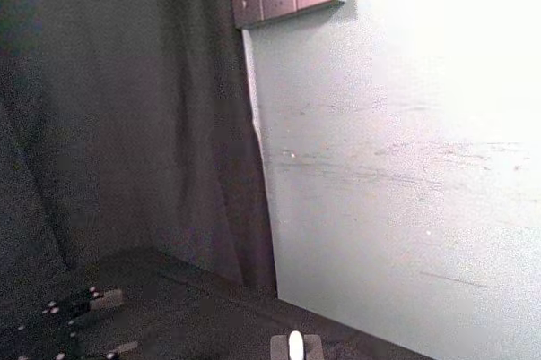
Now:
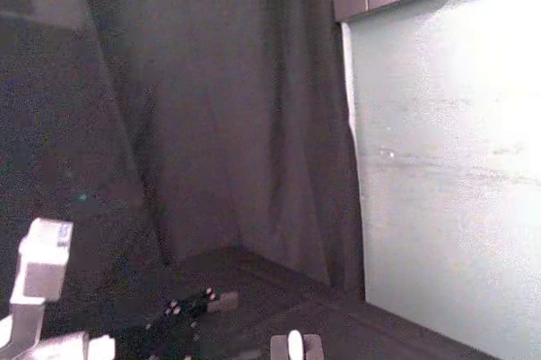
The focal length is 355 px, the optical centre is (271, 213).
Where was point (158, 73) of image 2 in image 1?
[49, 70]
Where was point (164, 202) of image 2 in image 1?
[63, 205]
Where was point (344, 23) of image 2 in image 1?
[245, 30]
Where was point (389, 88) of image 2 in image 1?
[288, 93]
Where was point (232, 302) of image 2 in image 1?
[117, 299]
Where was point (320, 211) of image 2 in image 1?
[230, 210]
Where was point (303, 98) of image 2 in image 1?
[208, 100]
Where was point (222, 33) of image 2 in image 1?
[120, 32]
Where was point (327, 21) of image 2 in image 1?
[228, 27]
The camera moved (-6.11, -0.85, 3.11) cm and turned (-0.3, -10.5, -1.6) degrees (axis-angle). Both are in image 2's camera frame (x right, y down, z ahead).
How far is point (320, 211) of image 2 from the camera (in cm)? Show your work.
Match in image 1: (230, 210)
Lens distortion: small
With the camera's turn undone = (230, 210) rotated by (0.3, 10.5, 1.6) degrees = (295, 208)
Disparity in x = 295 - 320 = -25 px
Pixels from centre = 295 - 271 = 24 px
Depth = (focal length · move right - pixels from centre · move ahead) / disparity = (355 · (-6.11) - 24 · 3.11) / (-25) = (-2169.05 - 74.64) / (-25) = -2243.69 / (-25) = 89.7 cm
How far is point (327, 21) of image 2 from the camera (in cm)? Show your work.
Match in image 1: (228, 27)
Lens distortion: small
With the camera's turn undone = (228, 27) rotated by (0.3, 10.5, 1.6) degrees = (298, 25)
Disparity in x = 298 - 327 = -29 px
Pixels from centre = 298 - 271 = 27 px
Depth = (focal length · move right - pixels from centre · move ahead) / disparity = (355 · (-6.11) - 27 · 3.11) / (-29) = (-2169.05 - 83.97) / (-29) = -2253.02 / (-29) = 77.7 cm
